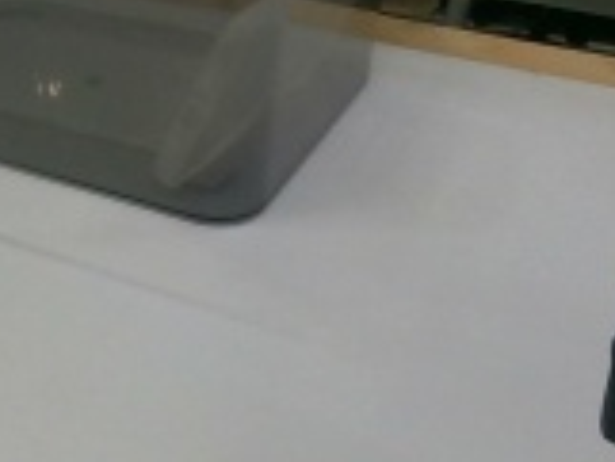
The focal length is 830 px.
Query: Looking at this photo, what's the depth of point (177, 349) in centimeters?
Result: Around 24.2 cm.
Query: Looking at this photo, what's the depth of point (32, 127) in centimeters?
Result: Around 30.0 cm.
Query: Looking at this photo, what's the depth of point (433, 376) in centimeters?
Result: Around 24.5 cm.
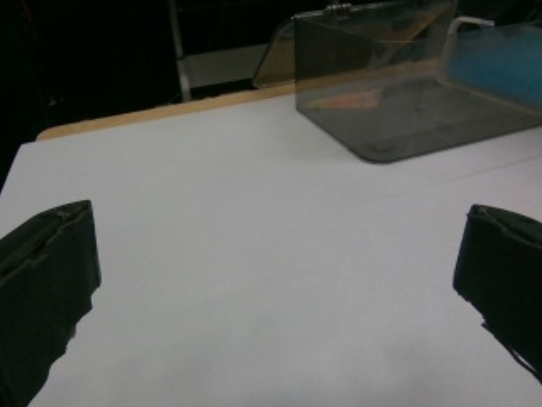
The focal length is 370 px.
Query: Looking at this photo, what's the depth of point (366, 343) in centimeters?
Result: Around 18.3 cm.
Query: Looking at this photo, what's the depth of point (524, 278) in centimeters?
Result: Around 7.7 cm.
Query: Looking at this photo, what's the depth of point (16, 195) in centimeters?
Result: Around 30.4 cm.
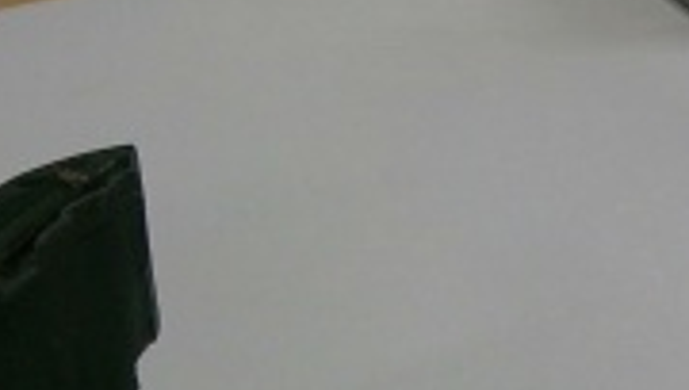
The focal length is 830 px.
Query: Looking at this photo, what's the depth of point (101, 139) in centimeters?
Result: Around 32.1 cm.
Query: Looking at this photo, what's the depth of point (457, 296) in centimeters?
Result: Around 22.3 cm.
Query: Looking at this photo, what's the depth of point (622, 59) in centimeters?
Result: Around 30.2 cm.
